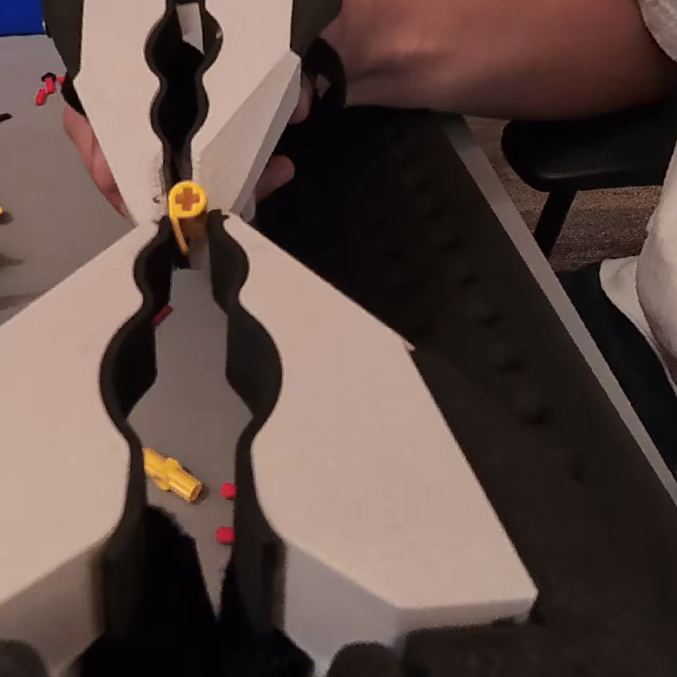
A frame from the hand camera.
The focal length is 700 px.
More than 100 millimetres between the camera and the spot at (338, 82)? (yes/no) yes
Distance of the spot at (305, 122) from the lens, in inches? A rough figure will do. 14 inches
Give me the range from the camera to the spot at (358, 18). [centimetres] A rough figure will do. 31 centimetres
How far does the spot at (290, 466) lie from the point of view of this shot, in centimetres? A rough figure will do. 8 centimetres
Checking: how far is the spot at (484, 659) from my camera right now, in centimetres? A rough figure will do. 7 centimetres
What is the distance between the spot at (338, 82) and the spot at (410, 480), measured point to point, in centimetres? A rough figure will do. 18 centimetres
